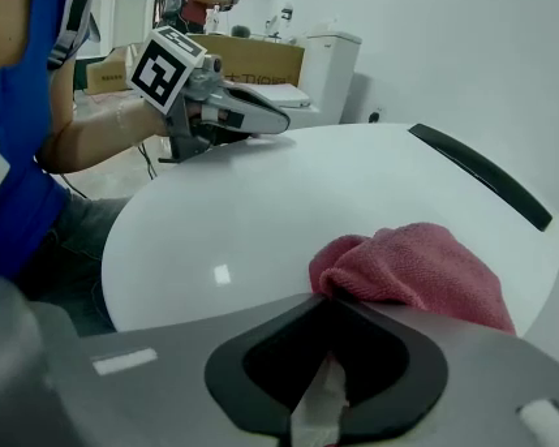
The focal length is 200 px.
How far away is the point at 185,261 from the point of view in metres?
0.15

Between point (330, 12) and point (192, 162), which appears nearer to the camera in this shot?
point (192, 162)

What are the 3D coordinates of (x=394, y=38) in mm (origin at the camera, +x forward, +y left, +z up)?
(469, -405, 719)

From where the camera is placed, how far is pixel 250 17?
2401 mm

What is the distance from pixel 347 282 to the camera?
0.10 meters

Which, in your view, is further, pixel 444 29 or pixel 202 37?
pixel 202 37

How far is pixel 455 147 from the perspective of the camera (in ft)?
0.75

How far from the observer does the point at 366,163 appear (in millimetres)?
228

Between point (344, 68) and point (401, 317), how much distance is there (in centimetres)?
86.6

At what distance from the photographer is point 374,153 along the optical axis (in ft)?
0.81

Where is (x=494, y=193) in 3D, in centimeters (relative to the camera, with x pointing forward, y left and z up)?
(16.9, -29.5, 3.1)

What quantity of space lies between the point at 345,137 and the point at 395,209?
0.17 meters

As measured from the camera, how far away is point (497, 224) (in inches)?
5.48

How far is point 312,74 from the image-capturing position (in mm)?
746

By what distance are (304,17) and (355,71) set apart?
120.2 centimetres

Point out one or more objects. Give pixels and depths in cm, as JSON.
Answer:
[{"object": "cloth", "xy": [417, 265], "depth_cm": 8.9}]

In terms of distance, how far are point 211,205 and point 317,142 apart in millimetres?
176

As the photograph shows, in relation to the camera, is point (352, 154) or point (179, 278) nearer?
point (179, 278)
